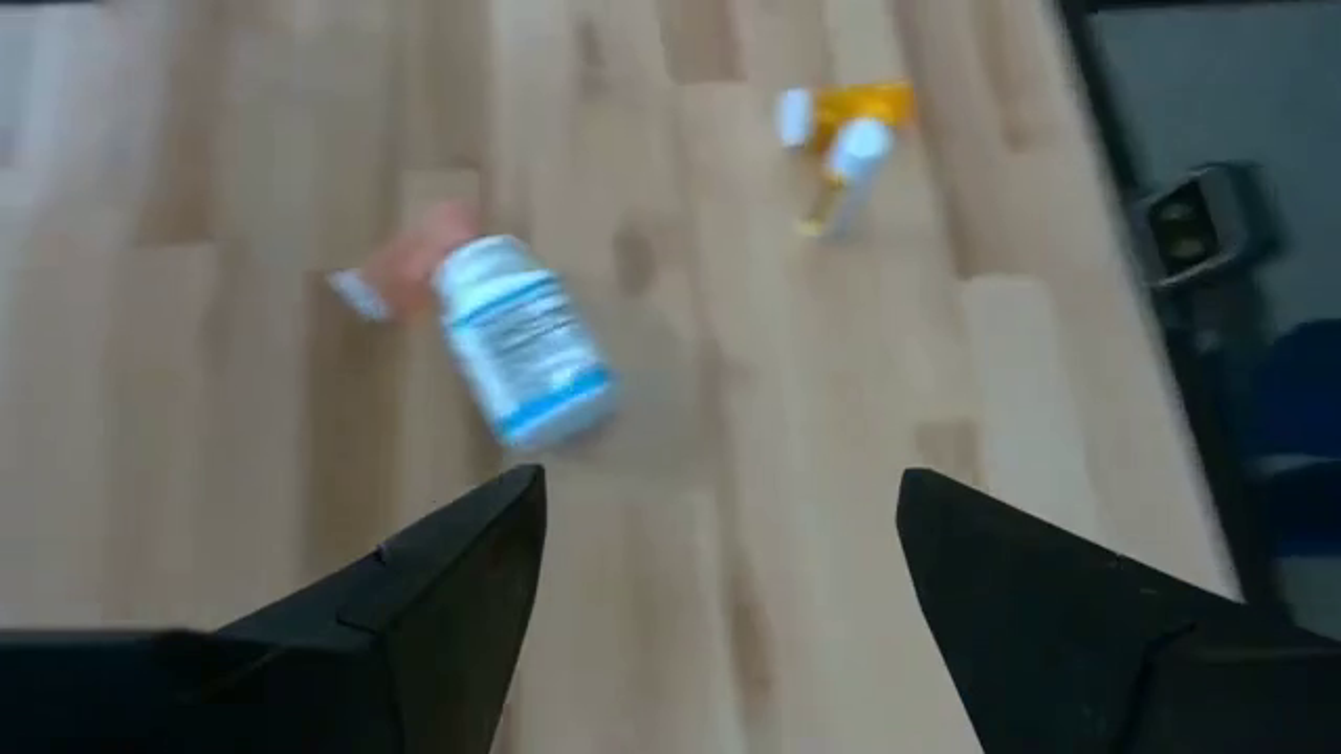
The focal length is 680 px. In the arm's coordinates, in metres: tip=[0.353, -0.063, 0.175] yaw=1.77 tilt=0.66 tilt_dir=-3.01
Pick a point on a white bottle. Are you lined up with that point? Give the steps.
White bottle: at (537, 373)
Going straight down, the gripper lands at: (679, 561)
Gap right in the image ≈ -0.057 m
Gap up in the image ≈ 0.070 m
Image right, in the arm's axes = (cos(yaw), sin(yaw)) = (cos(1.77), sin(1.77)) = (-0.198, 0.980)
Image up, in the arm's axes = (-sin(yaw), cos(yaw)) = (-0.980, -0.198)
Move = gap right * image right + gap up * image up = -0.057 * (-0.198, 0.980) + 0.070 * (-0.980, -0.198) = (-0.057, -0.070) m
New position = tip + move = (0.353, -0.063) + (-0.057, -0.070) = (0.296, -0.133) m
Distance to move = sqrt((-0.057)^2 + (-0.070)^2) = 0.090 m
Lined up (within 0.02 m)? 0.090 >= 0.02, so no
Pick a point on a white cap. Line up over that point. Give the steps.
White cap: at (793, 101)
Going straight down, the gripper lands at: (679, 561)
Gap right in the image ≈ 0.055 m
Gap up in the image ≈ 0.216 m
Image right, in the arm's axes = (cos(yaw), sin(yaw)) = (cos(1.77), sin(1.77)) = (-0.198, 0.980)
Image up, in the arm's axes = (-sin(yaw), cos(yaw)) = (-0.980, -0.198)
Move = gap right * image right + gap up * image up = 0.055 * (-0.198, 0.980) + 0.216 * (-0.980, -0.198) = (-0.223, 0.011) m
New position = tip + move = (0.353, -0.063) + (-0.223, 0.011) = (0.130, -0.052) m
Distance to move = sqrt((-0.223)^2 + 0.011^2) = 0.223 m
Lined up before moving (within 0.02 m)? 0.223 >= 0.02, so no
